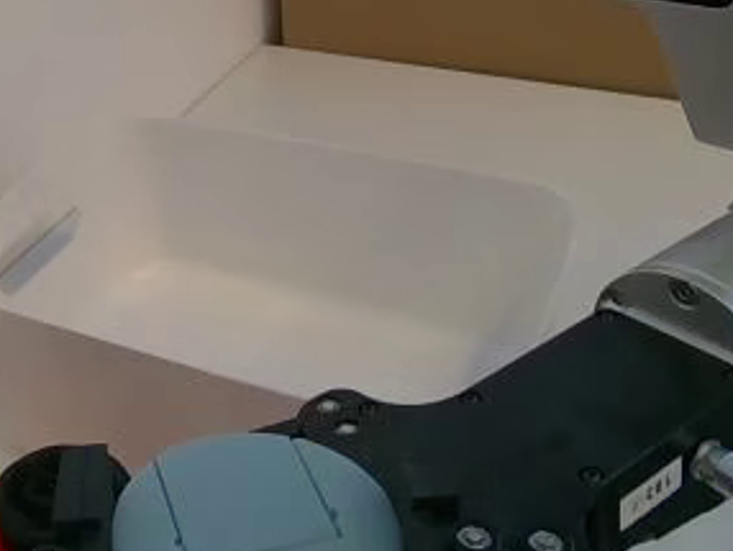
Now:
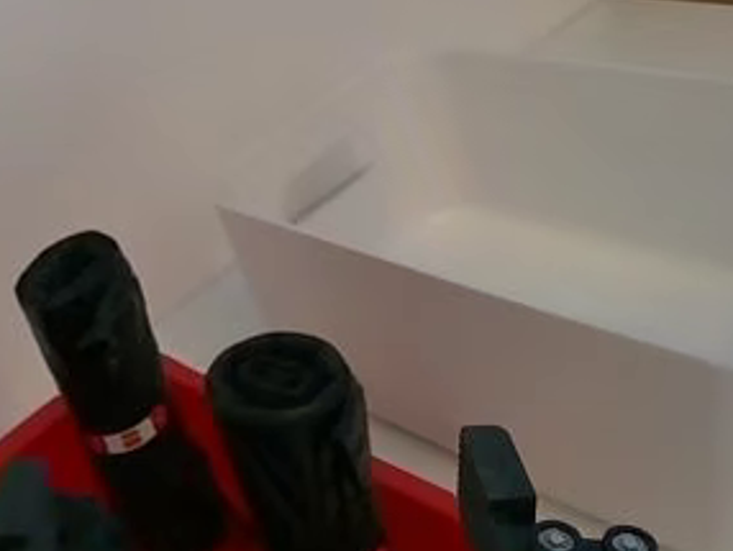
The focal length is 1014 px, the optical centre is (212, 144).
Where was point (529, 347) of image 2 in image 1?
[257, 417]
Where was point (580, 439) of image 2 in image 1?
hidden
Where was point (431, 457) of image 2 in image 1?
hidden
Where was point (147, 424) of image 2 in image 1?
out of view
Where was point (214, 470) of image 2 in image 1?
out of view
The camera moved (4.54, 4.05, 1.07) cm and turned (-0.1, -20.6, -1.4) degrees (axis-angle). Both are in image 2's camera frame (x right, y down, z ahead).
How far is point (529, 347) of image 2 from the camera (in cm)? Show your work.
Same point in image 1: (257, 417)
Lens distortion: small
Without the rotation = (257, 417) rotated by (0.1, 20.6, 1.4) degrees = (638, 444)
Parallax in x = 638 - 529 = 109 px
Pixels from centre = 638 - 212 = 426 px
Depth = (focal length * move right - pixels from centre * move ahead) / parallax = (1014 * 4.54 - 426 * 1.07) / 109 = (4603.56 - 455.82) / 109 = 4147.74 / 109 = 38.1 cm
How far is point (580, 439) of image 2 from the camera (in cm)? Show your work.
Same point in image 1: hidden, so can't triangulate
Depth by eye ~ 39.7 cm
